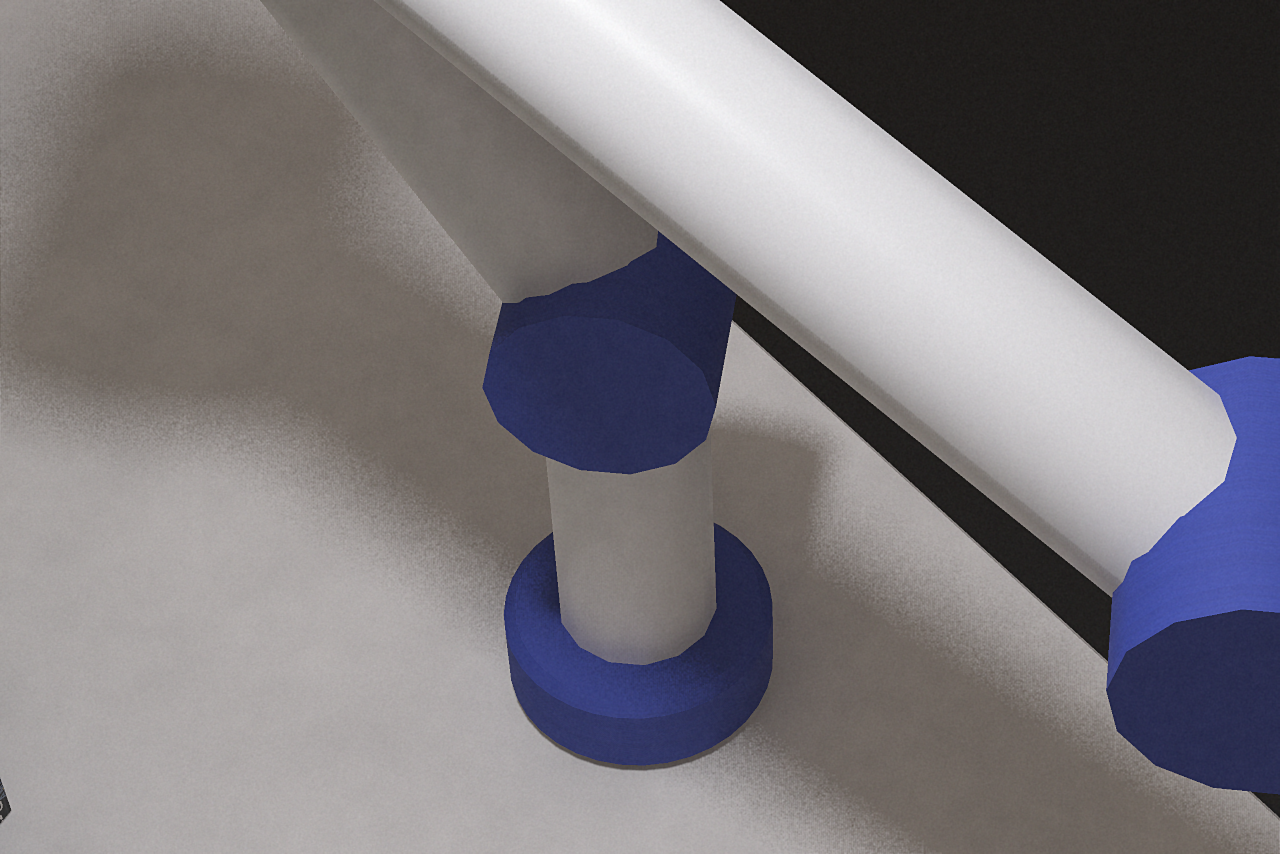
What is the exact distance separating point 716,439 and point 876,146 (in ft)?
1.37

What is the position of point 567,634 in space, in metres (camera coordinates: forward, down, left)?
(1.029, 0.070, 0.025)

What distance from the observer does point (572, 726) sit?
1023mm

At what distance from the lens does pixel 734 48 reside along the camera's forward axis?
72.5cm

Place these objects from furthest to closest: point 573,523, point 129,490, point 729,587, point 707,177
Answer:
1. point 129,490
2. point 729,587
3. point 573,523
4. point 707,177

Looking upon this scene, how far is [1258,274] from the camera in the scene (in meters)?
2.00

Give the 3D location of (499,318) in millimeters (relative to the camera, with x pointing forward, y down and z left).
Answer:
(904, -32, 42)

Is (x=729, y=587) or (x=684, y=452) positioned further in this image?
(x=729, y=587)

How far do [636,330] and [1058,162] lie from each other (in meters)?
1.25

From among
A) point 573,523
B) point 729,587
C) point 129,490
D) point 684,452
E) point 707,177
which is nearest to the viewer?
point 707,177

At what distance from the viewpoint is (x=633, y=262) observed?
0.89 meters

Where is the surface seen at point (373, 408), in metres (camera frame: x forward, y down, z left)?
(1.147, -0.007, 0.100)

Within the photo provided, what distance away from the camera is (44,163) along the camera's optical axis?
1243 mm

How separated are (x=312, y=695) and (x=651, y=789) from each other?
0.12 m

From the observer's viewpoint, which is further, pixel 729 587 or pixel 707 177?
pixel 729 587

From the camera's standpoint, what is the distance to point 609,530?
96.8cm

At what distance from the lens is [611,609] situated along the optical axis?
99.9 cm

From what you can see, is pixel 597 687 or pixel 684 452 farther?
pixel 597 687

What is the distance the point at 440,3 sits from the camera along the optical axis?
736 mm

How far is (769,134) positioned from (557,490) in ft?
0.91

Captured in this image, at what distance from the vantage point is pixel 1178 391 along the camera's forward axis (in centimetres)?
70.4

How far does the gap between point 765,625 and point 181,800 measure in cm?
20.7

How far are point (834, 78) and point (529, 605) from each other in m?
1.16
